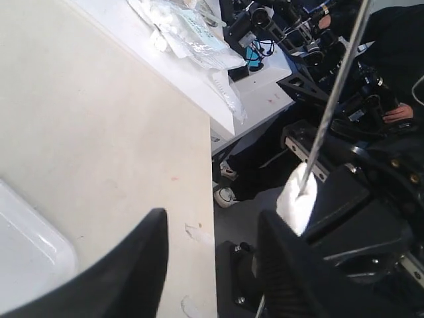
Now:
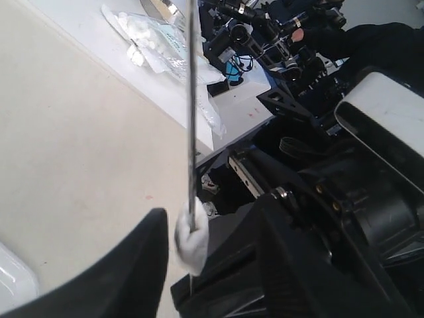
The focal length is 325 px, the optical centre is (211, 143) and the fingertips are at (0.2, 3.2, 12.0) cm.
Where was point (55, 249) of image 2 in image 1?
[90, 224]
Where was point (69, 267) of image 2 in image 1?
[103, 241]
